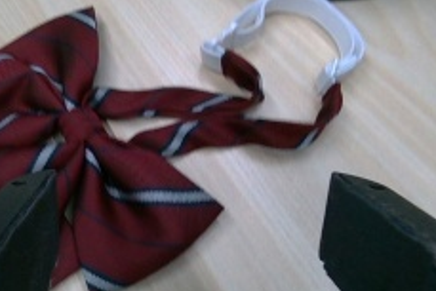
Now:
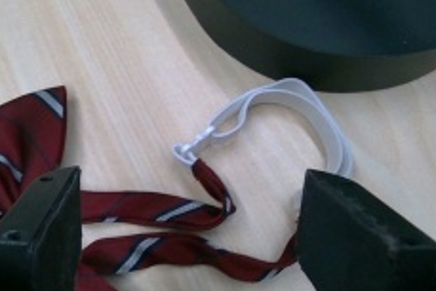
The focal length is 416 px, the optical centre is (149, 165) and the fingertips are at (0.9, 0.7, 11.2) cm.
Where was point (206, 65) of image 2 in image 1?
out of view
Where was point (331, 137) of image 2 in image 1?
[340, 30]
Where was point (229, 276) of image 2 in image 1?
[270, 148]
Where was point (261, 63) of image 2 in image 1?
out of view
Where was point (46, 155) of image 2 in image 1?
[84, 64]
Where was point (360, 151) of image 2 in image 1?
[368, 44]
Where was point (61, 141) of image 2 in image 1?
[96, 52]
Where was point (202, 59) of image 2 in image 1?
out of view
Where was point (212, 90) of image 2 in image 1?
[226, 6]
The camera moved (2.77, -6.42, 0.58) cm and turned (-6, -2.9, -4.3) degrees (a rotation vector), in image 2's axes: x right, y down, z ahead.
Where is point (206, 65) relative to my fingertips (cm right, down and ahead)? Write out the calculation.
In image 1: out of view, so can't triangulate
Estimated depth ≈ 19.6 cm
Right of the camera = (x - centre x) · depth / focal length = (206 - 149) · 19.6 / 416 = 2.7 cm
Down from the camera = (y - centre y) · depth / focal length = (65 - 165) · 19.6 / 416 = -4.7 cm
Offset = (right, down, depth) - fingertips = (2.7, -4.7, 19.6) - (0.9, 0.7, 11.2) = (1.8, -5.4, 8.4) cm
Between the fingers? no
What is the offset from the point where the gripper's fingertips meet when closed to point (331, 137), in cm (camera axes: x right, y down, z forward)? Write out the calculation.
In image 1: (340, 30)
Lens distortion: small
Without the rotation = (340, 30) rotated by (6, 2.9, 4.3) degrees = (386, -8)
Disparity in y = -8 - 137 = -145 px
Pixels from centre = -8 - 165 = -173 px
Depth = (focal length · move down - pixels from centre · move ahead) / disparity = (416 · (-6.42) - (-173) · 0.58) / (-145) = (-2670.72 - (-100.34)) / (-145) = -2570.38 / (-145) = 17.7 cm
Right of the camera = (x - centre x) · depth / focal length = (331 - 149) · 17.7 / 416 = 7.7 cm
Down from the camera = (y - centre y) · depth / focal length = (137 - 165) · 17.7 / 416 = -1.2 cm
Offset = (right, down, depth) - fingertips = (7.7, -1.2, 17.7) - (0.9, 0.7, 11.2) = (6.8, -1.9, 6.5) cm
Between the fingers? no
